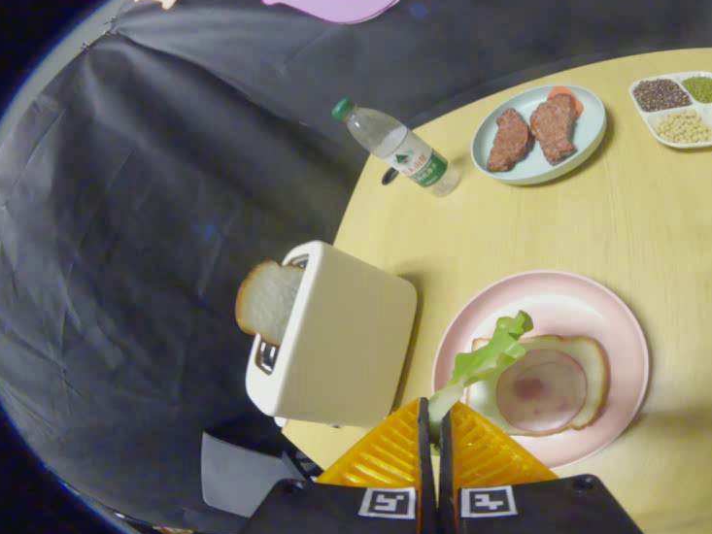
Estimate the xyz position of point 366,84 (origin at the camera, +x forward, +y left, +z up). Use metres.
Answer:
(0.667, 0.007, 0.510)

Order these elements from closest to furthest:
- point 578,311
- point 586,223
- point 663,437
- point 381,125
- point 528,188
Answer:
point 663,437, point 578,311, point 586,223, point 528,188, point 381,125

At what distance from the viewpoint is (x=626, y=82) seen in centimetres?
25.9

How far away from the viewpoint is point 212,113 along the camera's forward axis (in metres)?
0.705

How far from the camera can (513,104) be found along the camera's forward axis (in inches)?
15.86

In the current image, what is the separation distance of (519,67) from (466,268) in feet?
1.721

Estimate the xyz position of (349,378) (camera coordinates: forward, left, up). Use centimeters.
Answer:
(33.4, 1.3, -13.9)

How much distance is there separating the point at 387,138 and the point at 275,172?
513 millimetres

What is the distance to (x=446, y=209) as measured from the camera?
45.9 centimetres

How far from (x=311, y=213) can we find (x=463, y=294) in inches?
24.38

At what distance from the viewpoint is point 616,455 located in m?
0.145

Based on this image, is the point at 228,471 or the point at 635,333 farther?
the point at 228,471

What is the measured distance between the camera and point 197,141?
2.304 ft

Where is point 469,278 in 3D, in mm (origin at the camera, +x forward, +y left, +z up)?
(366, -136, -15)

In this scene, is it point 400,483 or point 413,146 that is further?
point 413,146

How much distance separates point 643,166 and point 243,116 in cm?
89.3

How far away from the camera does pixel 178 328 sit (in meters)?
0.720

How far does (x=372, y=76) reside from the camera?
0.637 meters

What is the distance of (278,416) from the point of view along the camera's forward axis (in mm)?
289

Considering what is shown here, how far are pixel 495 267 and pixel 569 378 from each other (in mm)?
175

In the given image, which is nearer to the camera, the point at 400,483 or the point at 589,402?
the point at 400,483

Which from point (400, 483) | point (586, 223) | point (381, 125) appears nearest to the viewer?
point (400, 483)

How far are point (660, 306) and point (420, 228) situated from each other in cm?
36.6
